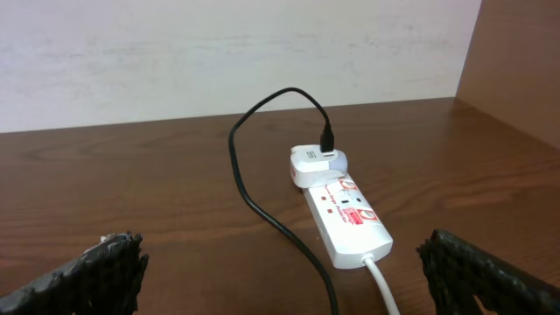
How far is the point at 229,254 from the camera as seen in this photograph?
0.953 feet

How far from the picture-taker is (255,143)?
1.585ft

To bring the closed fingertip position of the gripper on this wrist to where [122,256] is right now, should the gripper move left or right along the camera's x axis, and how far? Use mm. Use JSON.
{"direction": "left", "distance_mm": 47}

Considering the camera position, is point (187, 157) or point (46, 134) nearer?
point (187, 157)

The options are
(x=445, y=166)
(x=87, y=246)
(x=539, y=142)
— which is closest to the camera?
(x=87, y=246)

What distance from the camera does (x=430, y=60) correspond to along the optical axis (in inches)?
24.63

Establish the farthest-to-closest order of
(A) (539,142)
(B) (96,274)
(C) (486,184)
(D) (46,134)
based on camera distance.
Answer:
(D) (46,134), (A) (539,142), (C) (486,184), (B) (96,274)

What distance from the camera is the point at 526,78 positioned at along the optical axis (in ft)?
1.69

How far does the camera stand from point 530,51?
1.642 ft

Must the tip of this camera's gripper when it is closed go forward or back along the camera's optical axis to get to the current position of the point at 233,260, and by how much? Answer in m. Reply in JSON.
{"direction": "forward", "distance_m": 0.189}

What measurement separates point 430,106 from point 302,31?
1.103ft

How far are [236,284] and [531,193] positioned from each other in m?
0.40

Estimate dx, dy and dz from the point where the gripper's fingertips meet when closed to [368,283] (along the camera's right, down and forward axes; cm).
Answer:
(8.4, 8.2, 16.3)

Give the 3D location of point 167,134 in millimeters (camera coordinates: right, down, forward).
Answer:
(-205, -41, 529)

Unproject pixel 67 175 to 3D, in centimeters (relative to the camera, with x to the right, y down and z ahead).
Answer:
(-31.6, 2.9, 42.4)

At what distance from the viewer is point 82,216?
345 millimetres

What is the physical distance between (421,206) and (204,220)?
26.7 centimetres

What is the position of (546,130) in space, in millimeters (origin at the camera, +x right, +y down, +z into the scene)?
(469, -44, 490)

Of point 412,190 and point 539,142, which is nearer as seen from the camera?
point 412,190

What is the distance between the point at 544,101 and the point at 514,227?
1.016 feet

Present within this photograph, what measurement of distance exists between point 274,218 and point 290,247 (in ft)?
0.15

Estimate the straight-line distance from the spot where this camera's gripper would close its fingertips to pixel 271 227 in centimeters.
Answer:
23.0

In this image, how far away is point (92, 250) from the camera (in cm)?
7.8

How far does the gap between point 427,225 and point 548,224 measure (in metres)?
0.14

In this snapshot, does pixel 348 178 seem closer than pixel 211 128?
Yes

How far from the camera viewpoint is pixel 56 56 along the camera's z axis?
503mm

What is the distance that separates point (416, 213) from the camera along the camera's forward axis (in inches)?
13.47
